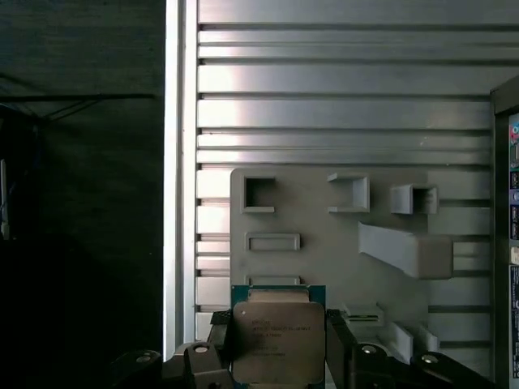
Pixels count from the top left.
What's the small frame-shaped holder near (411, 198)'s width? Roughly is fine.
In reality, the small frame-shaped holder near (411, 198) is 5 cm wide.
